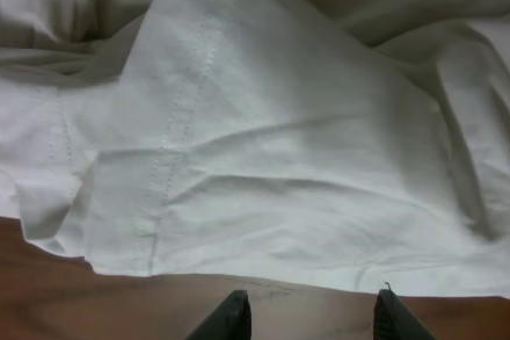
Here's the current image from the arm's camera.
- How far above or below the gripper's pointing line is the white fabric seen at [314, 131] in the wrist camera image?
[A] 3.5 cm down
[B] 3.5 cm up
- [B] 3.5 cm up
- How far forward of the tool tip is the white fabric seen at [314, 131], along the tool axis?
[A] 15.4 cm
[B] 6.8 cm
[C] 10.2 cm
[D] 4.5 cm
- [D] 4.5 cm
